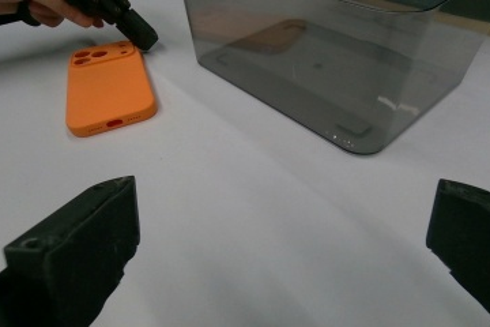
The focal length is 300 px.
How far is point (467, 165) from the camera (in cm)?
20.0
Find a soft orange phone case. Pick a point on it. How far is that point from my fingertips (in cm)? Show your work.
Where the fingertips would meet: pixel (276, 180), depth ≈ 11.2 cm
Soft orange phone case: pixel (109, 91), depth ≈ 27.5 cm
Forward = object depth - fingertip depth = 27.5 - 11.2 = 16.3 cm
Right of the fingertips ≈ -14.3 cm
Down from the fingertips ≈ -7.3 cm
Straight-line distance = sqrt(forward^2 + right^2 + down^2) = sqrt(16.3^2 + (-14.3)^2 + (-7.3)^2) = 22.9 cm
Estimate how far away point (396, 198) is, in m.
0.186
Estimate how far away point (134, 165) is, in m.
0.221
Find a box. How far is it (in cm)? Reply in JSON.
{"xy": [351, 63], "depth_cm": 17.8}
